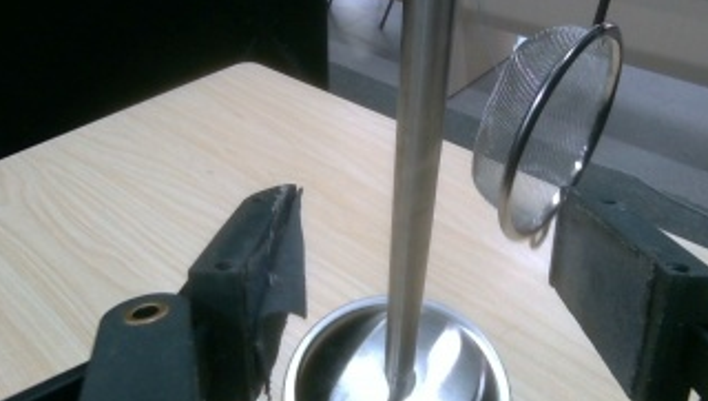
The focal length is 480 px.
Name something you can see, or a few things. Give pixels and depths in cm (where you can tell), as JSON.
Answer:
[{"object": "strainer", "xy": [549, 129]}, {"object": "pole", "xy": [421, 120], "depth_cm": 18.0}]

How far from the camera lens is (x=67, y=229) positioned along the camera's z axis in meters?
0.437

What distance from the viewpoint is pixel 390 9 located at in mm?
2538

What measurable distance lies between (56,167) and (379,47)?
1.882 metres

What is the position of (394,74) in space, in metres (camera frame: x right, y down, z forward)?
(0.175, -0.532, 2.004)

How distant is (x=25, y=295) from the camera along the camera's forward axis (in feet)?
1.253

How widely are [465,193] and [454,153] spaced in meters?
0.066

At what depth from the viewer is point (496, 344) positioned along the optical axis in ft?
1.120

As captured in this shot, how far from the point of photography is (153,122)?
56.8 centimetres

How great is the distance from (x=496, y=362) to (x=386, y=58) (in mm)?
1954

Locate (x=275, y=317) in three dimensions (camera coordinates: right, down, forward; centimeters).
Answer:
(-1.3, 2.0, 8.3)

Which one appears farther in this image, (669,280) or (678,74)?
(678,74)

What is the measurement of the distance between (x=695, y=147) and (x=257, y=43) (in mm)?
1540

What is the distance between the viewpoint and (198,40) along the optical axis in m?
1.190

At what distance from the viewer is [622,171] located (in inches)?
60.83

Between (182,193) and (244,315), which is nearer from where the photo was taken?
(244,315)

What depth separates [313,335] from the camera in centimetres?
34.3

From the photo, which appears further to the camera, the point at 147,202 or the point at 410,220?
the point at 147,202
